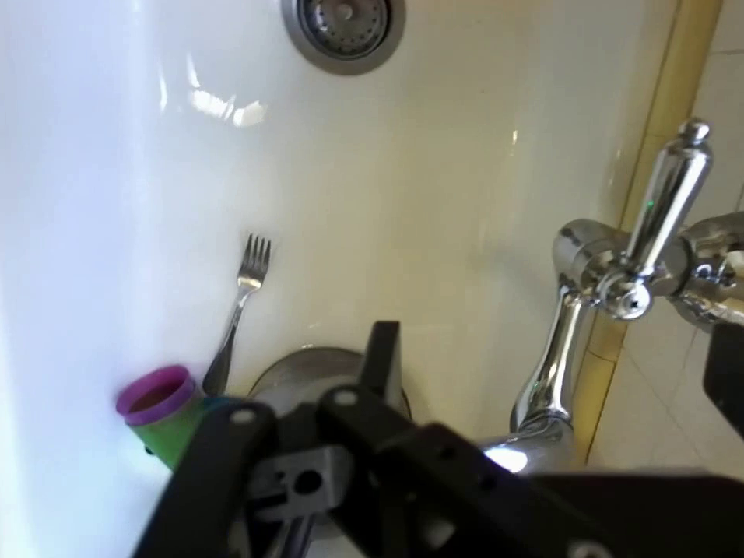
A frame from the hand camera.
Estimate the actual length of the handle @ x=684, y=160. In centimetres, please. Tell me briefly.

Best guess, 6.4cm.

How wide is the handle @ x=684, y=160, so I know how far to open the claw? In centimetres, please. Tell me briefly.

Something like 1.7cm.

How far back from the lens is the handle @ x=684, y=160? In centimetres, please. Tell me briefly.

Somewhere near 21.5cm.

